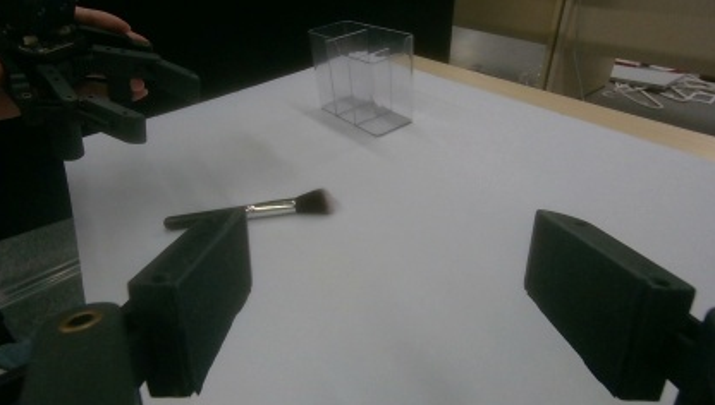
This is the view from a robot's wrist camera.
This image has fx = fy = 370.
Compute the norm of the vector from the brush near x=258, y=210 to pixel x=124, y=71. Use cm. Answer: approx 16 centimeters
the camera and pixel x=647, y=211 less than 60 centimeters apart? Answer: Yes
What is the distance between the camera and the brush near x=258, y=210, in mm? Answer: That's 342 millimeters.
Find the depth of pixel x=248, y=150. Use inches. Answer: 17 inches.
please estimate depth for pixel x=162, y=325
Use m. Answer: It's roughly 0.06 meters from the lens.
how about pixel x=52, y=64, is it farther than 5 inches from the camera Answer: Yes
